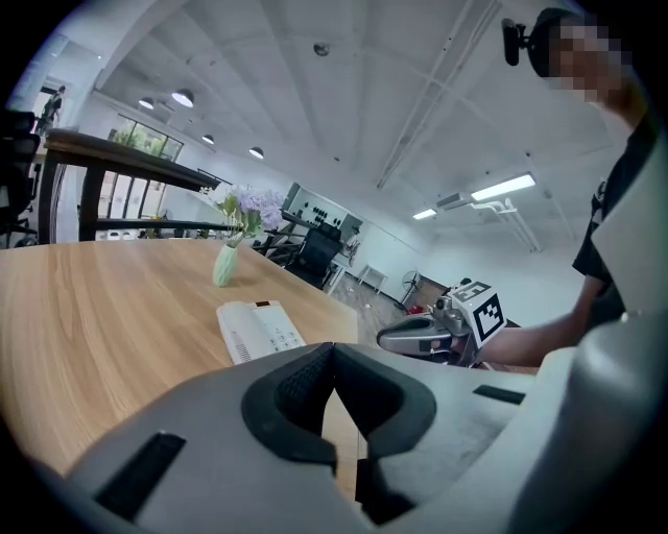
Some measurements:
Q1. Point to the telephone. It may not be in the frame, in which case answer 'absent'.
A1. 258,330

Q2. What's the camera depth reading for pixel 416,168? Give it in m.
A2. 3.1

